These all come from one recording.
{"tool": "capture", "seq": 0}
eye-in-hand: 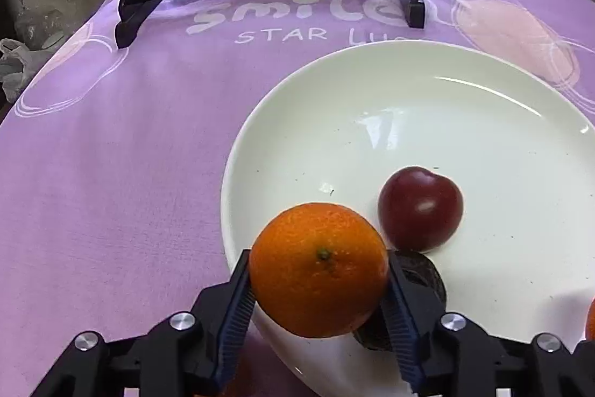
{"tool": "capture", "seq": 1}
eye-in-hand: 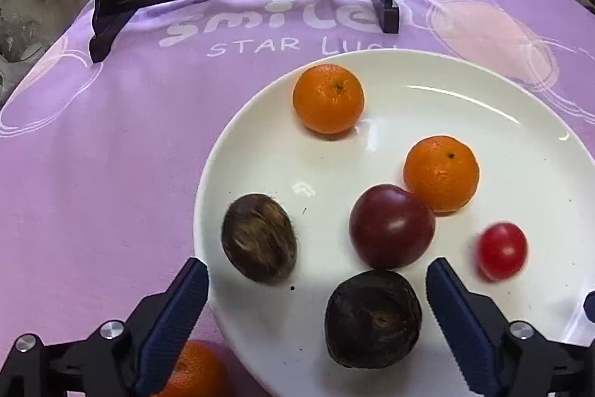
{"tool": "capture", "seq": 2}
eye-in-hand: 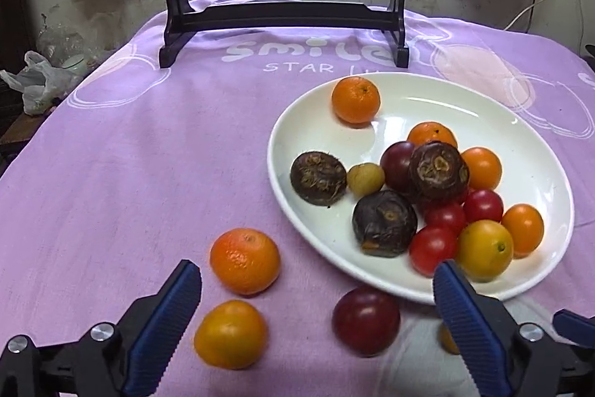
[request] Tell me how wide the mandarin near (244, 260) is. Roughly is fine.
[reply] 42 millimetres
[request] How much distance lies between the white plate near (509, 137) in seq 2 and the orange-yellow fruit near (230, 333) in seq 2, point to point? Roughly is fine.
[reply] 301 millimetres
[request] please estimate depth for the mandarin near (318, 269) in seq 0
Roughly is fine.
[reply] 89 millimetres
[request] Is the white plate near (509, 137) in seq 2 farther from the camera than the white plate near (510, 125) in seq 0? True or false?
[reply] true
